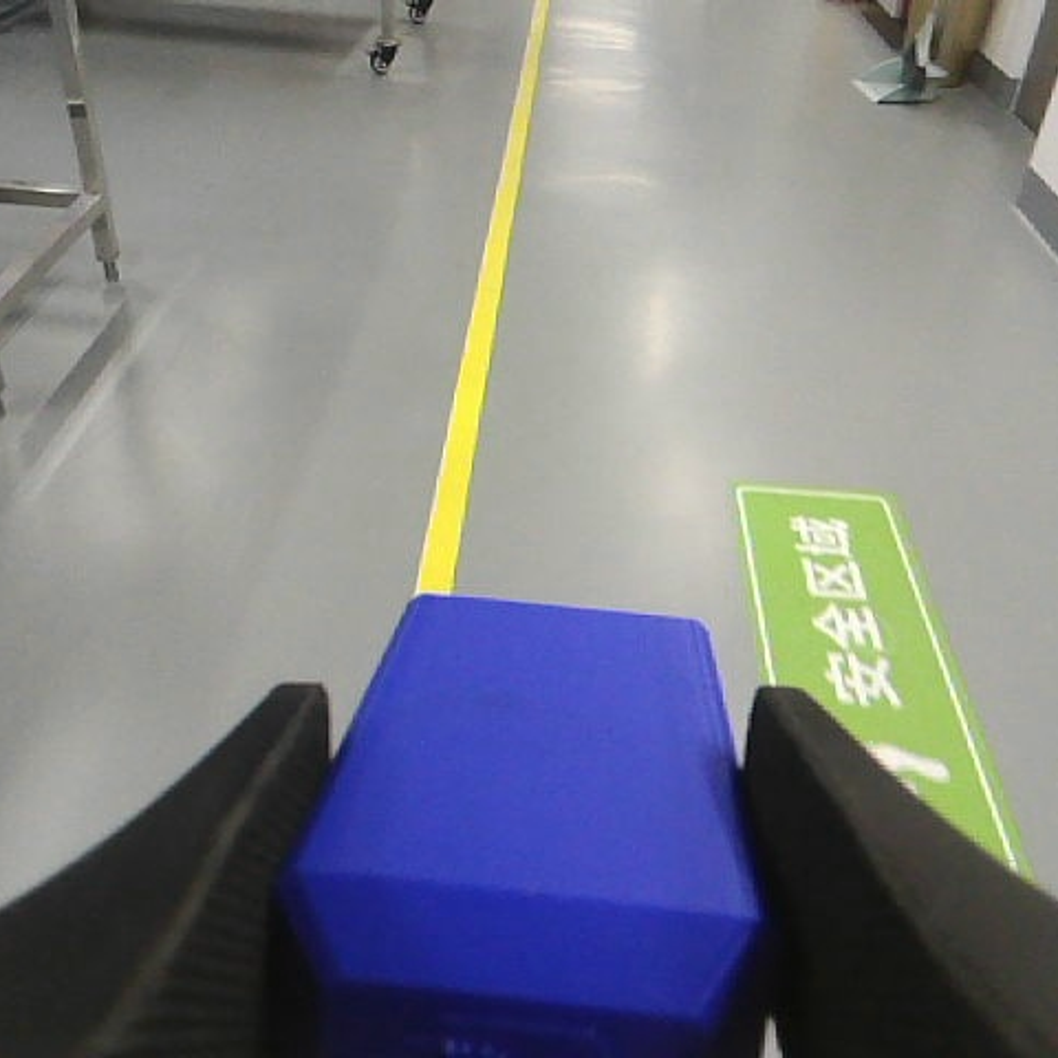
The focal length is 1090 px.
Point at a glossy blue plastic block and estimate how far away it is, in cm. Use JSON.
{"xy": [516, 880], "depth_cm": 9.6}
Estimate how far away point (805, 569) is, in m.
1.75
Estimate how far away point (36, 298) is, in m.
2.29
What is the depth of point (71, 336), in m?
2.18
